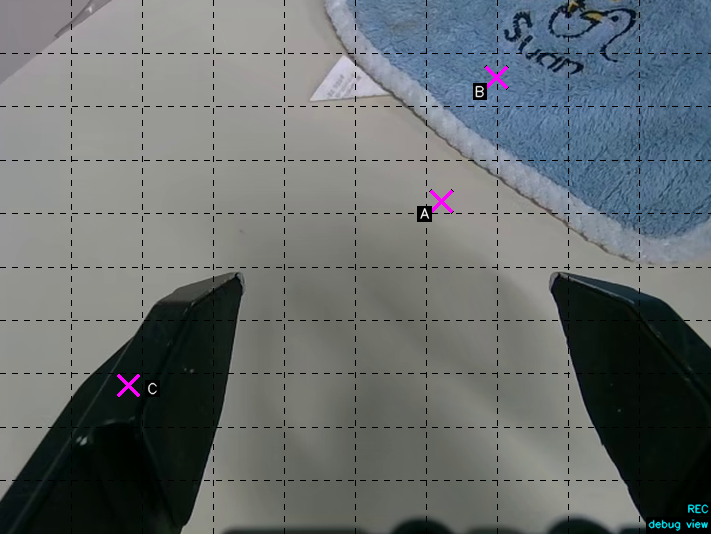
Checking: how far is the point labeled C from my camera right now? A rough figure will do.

6 cm

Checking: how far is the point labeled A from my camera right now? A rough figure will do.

17 cm

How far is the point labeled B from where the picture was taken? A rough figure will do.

19 cm

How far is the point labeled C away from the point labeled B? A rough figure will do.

18 cm

